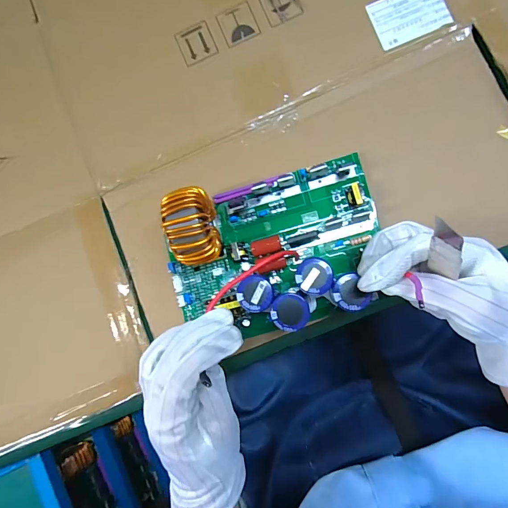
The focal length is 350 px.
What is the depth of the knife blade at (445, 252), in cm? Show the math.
Edge pixels: (441, 218), (432, 272)
Real size ≈ 3.4 cm
Size in pixels = √((441 - 432)² + (272 - 218)²) = 55 px
Depth = focal length × real size / size in pixels = 350 × 3.4 / 55 = 21.6 cm
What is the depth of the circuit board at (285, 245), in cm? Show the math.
Edge pixels: (172, 285), (379, 222)
Real size ≈ 18.5 cm
Size in pixels = √((379 - 172)² + (285 - 222)²) = 216 px
Depth = focal length × real size / size in pixels = 350 × 18.5 / 216 = 30.0 cm
